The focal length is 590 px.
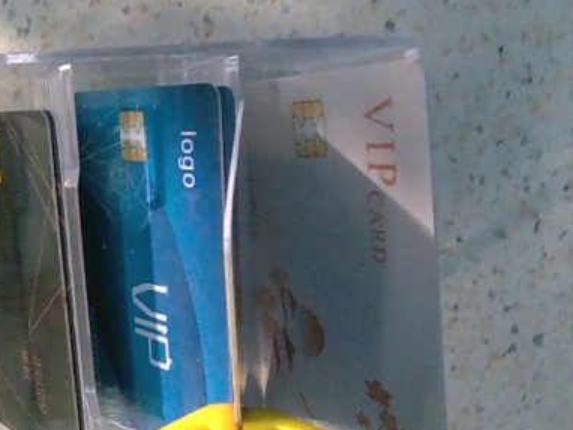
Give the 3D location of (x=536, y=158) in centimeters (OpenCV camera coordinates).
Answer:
(7.5, -1.7, 18.4)

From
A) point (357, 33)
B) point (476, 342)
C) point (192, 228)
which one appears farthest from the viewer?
point (476, 342)

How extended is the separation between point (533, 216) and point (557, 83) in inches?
1.59

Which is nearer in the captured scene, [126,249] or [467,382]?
[126,249]

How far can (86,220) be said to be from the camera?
11.7 cm

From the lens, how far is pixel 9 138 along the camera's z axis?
11.8cm

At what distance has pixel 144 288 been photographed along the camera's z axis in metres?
0.113

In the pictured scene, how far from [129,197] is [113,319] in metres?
0.026

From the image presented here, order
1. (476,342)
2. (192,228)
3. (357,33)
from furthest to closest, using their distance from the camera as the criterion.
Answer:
(476,342) > (357,33) > (192,228)

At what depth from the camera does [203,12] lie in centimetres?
16.2

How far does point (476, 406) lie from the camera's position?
0.197 m

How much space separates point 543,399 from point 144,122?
0.164 metres

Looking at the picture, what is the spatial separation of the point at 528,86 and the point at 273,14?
0.257ft

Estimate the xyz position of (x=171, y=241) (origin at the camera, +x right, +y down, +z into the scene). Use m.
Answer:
(-0.022, 0.005, 0.109)

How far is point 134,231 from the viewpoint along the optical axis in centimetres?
11.2

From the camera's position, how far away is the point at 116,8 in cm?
15.9

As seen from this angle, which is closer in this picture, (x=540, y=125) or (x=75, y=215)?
(x=75, y=215)

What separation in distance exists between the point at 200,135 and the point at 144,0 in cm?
7.5

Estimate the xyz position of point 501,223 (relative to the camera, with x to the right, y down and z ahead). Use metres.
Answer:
(0.066, 0.003, 0.186)

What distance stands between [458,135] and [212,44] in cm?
7.7

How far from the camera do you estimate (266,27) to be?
6.51 inches

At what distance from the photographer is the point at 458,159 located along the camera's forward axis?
0.180 metres

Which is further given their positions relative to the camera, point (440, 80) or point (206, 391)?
point (440, 80)
